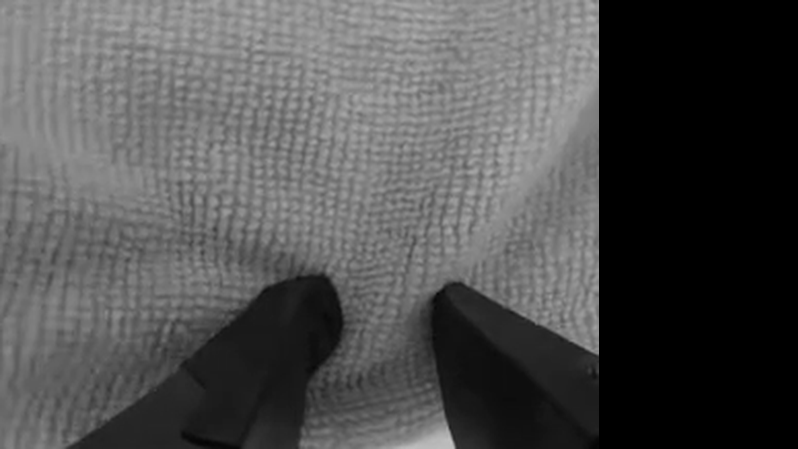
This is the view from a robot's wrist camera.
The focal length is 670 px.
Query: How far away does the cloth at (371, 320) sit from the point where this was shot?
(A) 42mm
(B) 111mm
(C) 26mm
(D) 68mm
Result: (B)
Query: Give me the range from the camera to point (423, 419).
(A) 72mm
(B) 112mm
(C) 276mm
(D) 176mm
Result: (B)
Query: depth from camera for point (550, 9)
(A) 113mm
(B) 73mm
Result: (A)
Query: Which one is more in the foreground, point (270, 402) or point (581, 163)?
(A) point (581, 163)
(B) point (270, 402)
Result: (B)
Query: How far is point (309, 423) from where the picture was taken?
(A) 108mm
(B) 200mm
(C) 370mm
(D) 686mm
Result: (A)
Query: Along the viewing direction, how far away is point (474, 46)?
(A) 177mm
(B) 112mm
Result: (B)
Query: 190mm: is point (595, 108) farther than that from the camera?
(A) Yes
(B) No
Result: (B)
